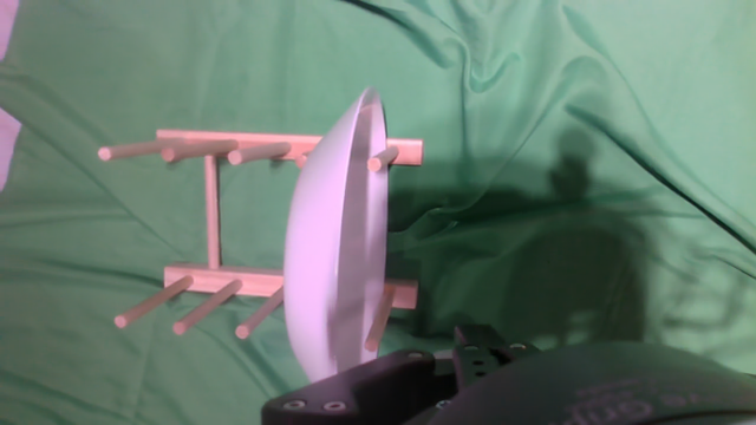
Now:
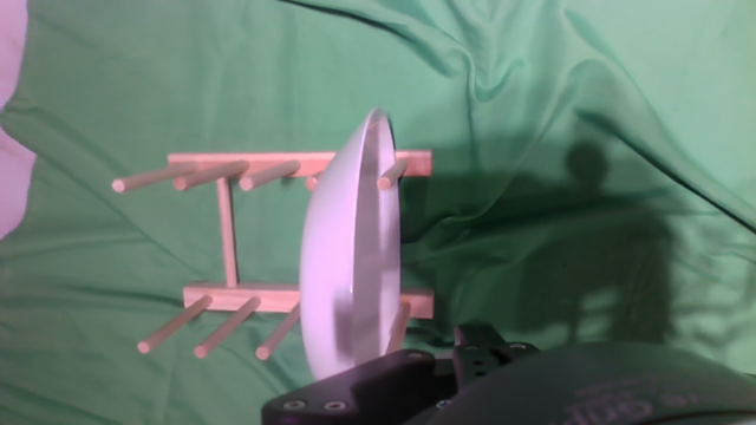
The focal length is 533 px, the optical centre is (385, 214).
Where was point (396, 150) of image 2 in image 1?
[387, 136]
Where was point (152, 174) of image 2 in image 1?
[140, 145]
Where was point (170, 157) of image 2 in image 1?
[158, 133]
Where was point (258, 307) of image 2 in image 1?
[239, 290]
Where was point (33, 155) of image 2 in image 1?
[18, 124]
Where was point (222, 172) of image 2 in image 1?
[211, 149]
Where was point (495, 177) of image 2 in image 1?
[485, 170]
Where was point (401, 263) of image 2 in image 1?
[386, 251]
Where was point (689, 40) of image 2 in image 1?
[681, 43]
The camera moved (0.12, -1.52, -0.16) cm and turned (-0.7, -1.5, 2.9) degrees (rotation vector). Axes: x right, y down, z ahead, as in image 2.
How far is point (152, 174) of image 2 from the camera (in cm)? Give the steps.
In image 1: (140, 145)
Lens distortion: small
Without the rotation = (140, 145) rotated by (0.7, 1.5, -2.9) degrees = (153, 151)
Disparity in y = 151 - 174 = -23 px
Pixels from centre = 151 - 214 = -63 px
Depth = (focal length * move down - pixels from centre * move ahead) / disparity = (533 * (-1.52) - (-63) * (-0.16)) / (-23) = (-810.16 - 10.08) / (-23) = -820.24 / (-23) = 35.7 cm
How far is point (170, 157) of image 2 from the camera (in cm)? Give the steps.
In image 1: (158, 133)
Lens distortion: small
Without the rotation = (158, 133) rotated by (0.7, 1.5, -2.9) degrees = (170, 138)
Disparity in y = 138 - 157 = -19 px
Pixels from centre = 138 - 214 = -76 px
Depth = (focal length * move down - pixels from centre * move ahead) / disparity = (533 * (-1.52) - (-76) * (-0.16)) / (-19) = (-810.16 - 12.16) / (-19) = -822.32 / (-19) = 43.3 cm
